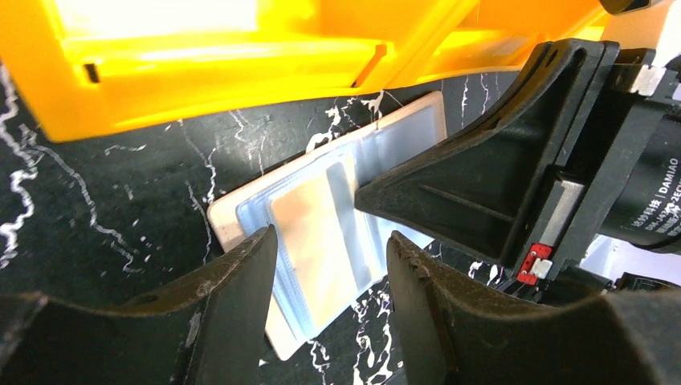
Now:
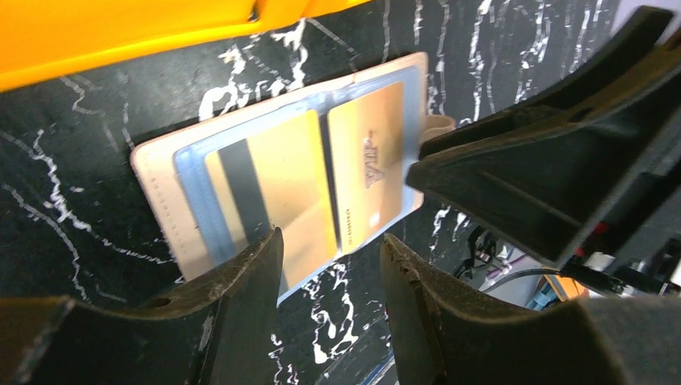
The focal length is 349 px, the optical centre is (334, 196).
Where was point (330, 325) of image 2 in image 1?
[370, 352]
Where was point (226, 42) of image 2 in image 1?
[332, 101]
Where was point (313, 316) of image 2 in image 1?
[358, 339]
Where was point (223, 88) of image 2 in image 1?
[324, 134]
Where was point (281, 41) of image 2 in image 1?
[366, 105]
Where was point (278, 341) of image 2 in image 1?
[326, 355]
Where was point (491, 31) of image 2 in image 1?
hidden
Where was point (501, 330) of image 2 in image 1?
on the gripper
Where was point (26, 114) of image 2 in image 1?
[210, 137]
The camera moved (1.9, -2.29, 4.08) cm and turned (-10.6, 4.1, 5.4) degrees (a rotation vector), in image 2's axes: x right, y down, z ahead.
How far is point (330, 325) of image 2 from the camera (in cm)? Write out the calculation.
Same point in image 1: (370, 352)
Lens distortion: small
Corrected for the turn = (370, 352) rotated by (10.6, -4.1, -5.4) degrees = (354, 277)
Shift in y = 277 − 325 = -48 px
Pixels from centre = 277 − 196 = 81 px
Depth = (focal length × move down − pixels from centre × move ahead) ÷ shift = (349 × (-2.29) − 81 × 4.08) ÷ (-48) = (-799.21 − 330.48) ÷ (-48) = -1129.69 ÷ (-48) = 23.5 cm
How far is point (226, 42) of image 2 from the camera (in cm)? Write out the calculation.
Same point in image 1: (332, 101)
Lens distortion: small
Corrected for the turn = (332, 101) rotated by (10.6, -4.1, -5.4) degrees = (293, 29)
Shift in x = 293 − 226 = 67 px
Pixels from centre = 293 − 334 = -41 px
Depth = (focal length × move right − pixels from centre × move ahead) ÷ shift = (349 × 1.9 − (-41) × 4.08) ÷ 67 = (663.1 − (-167.28)) ÷ 67 = 830.38 ÷ 67 = 12.4 cm
